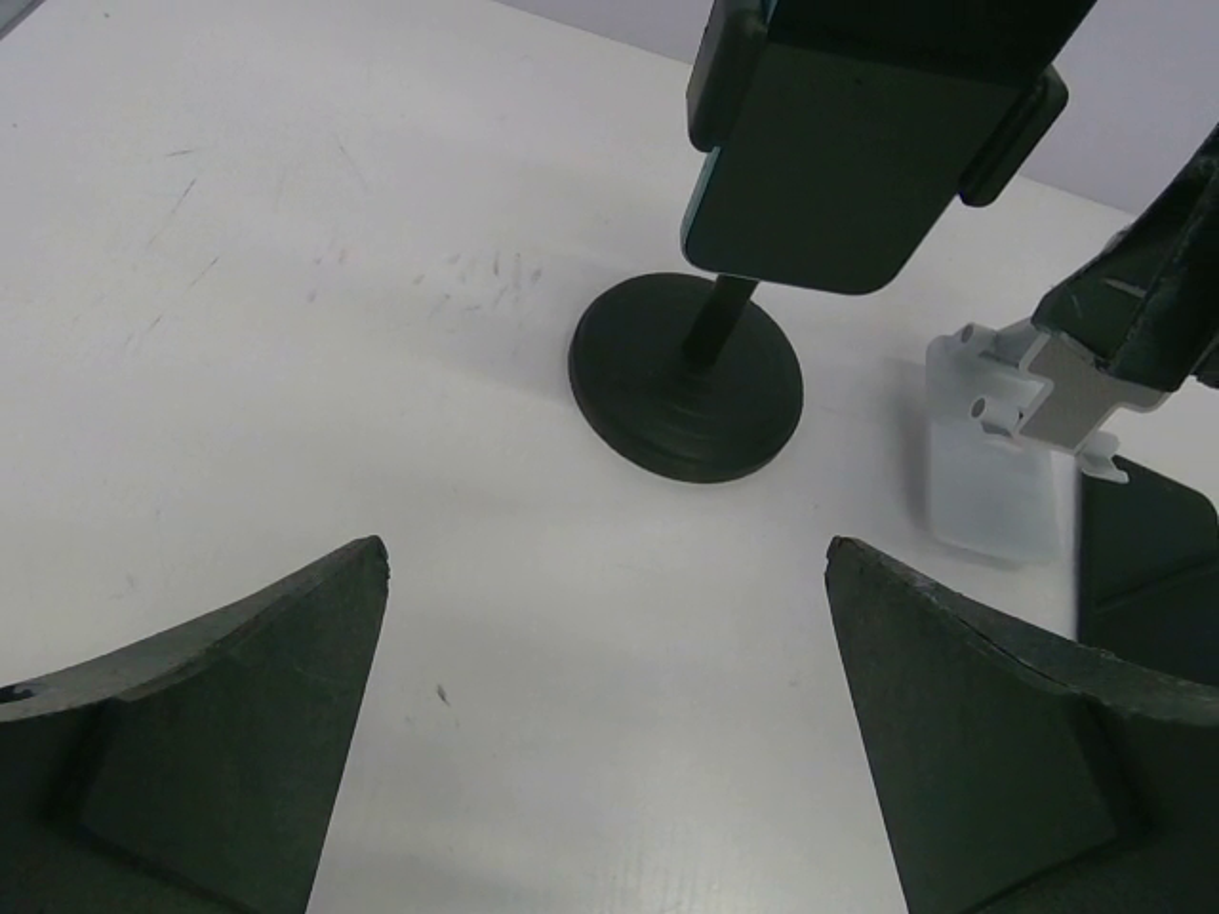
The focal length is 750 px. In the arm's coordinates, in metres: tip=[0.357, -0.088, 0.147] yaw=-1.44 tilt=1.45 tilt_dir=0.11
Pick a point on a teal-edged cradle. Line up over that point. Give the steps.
Teal-edged cradle: at (856, 136)
Going straight down, the gripper lands at: (526, 717)
Offset right in the picture ≈ 0.058 m
Offset up in the picture ≈ 0.108 m
Picture right, in the arm's axes = (cos(yaw), sin(yaw)) = (cos(-1.44), sin(-1.44)) = (0.130, -0.991)
Picture up, in the arm's axes = (-sin(yaw), cos(yaw)) = (0.991, 0.130)
Move = offset right * picture right + offset up * picture up = 0.058 * (0.130, -0.991) + 0.108 * (0.991, 0.130) = (0.115, -0.043) m
Target = tip + move = (0.357, -0.088) + (0.115, -0.043) = (0.472, -0.131) m
Length of the move = sqrt(0.115^2 + (-0.043)^2) = 0.123 m
Lined up before moving (within 0.02 m)? 0.123 >= 0.02, so no
